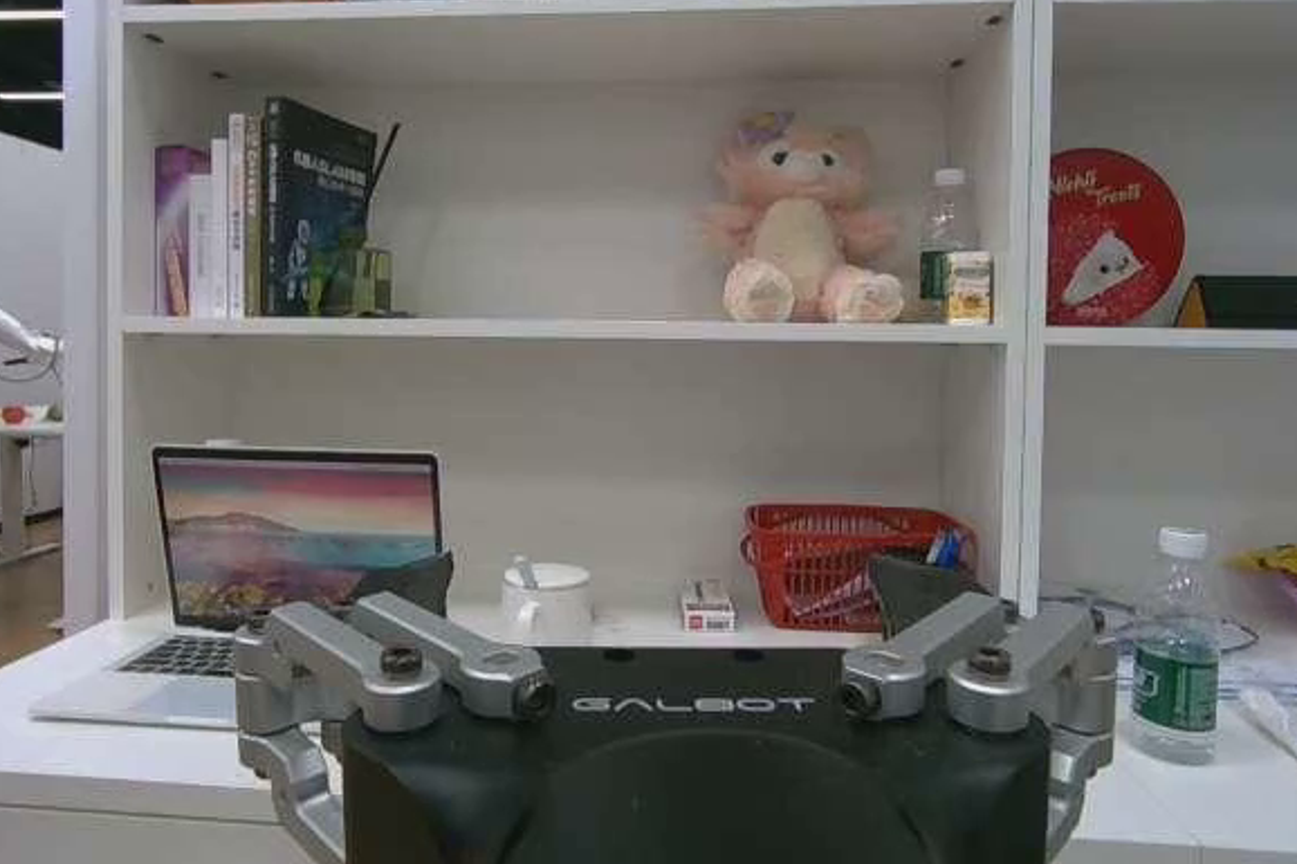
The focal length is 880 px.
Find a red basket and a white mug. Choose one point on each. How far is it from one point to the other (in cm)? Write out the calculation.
Red basket: pixel (806, 553), depth ≈ 97.1 cm
White mug: pixel (548, 611), depth ≈ 82.1 cm
Offset in the image plane ≈ 27.4 cm
Depth offset = 97.1 - 82.1 = 15.0 cm
Total distance = sqrt(offset in the image plane^2 + depth offset^2) = sqrt(27.4^2 + 15.0^2) = 31.2 cm
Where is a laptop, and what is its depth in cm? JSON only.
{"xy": [268, 530], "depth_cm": 89.6}
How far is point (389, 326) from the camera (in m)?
0.95
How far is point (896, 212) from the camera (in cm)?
112.5
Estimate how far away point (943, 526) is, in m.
1.09
